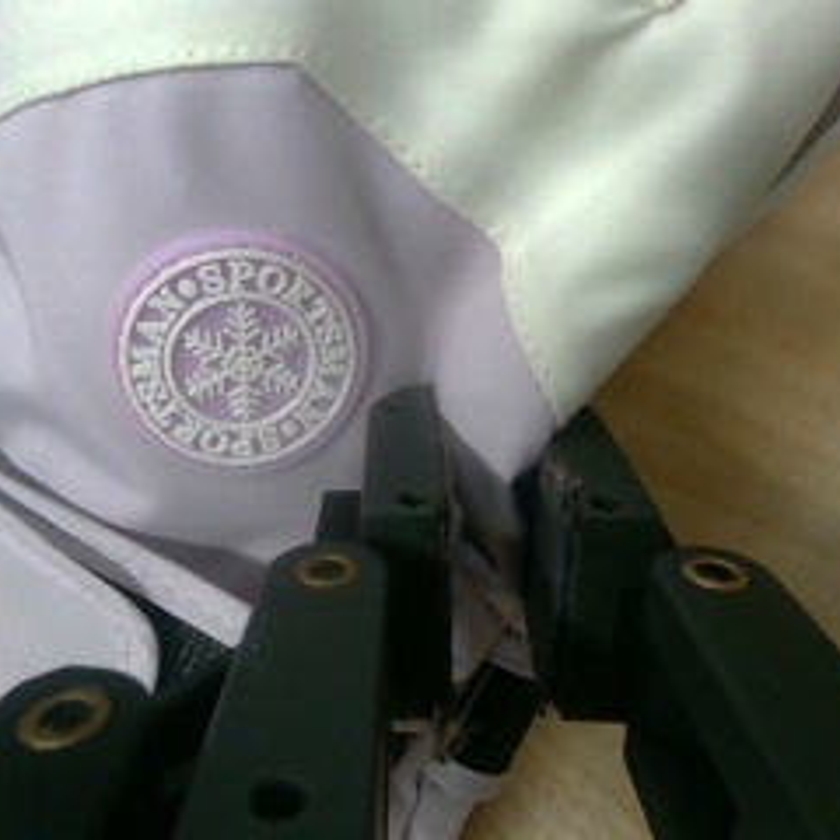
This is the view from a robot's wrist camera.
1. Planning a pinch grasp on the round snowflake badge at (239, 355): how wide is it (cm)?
roughly 2.5 centimetres
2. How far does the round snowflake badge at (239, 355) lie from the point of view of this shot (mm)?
Estimated at 84 millimetres.
